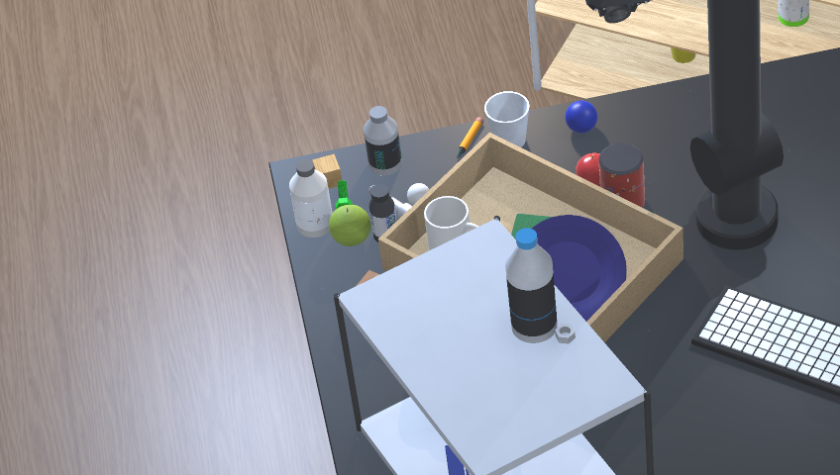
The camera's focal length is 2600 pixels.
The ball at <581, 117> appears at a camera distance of 4.48 meters.
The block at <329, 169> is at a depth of 4.46 meters.
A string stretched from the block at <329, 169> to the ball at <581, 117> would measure 0.44 meters.
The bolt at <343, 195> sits 4.44 meters from the camera.
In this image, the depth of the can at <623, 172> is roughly 4.30 meters.
